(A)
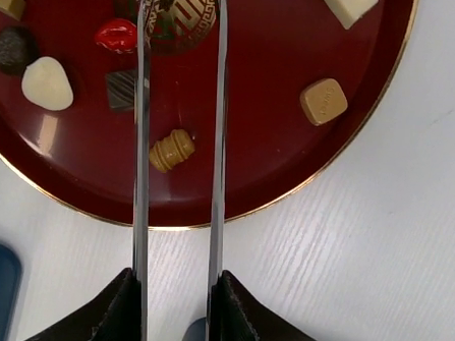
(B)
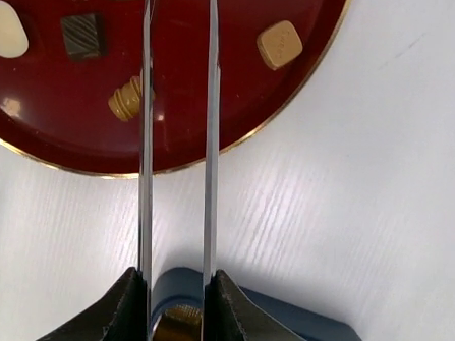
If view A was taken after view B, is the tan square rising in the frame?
No
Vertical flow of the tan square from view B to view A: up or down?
Down
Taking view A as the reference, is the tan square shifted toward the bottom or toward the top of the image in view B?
Toward the top
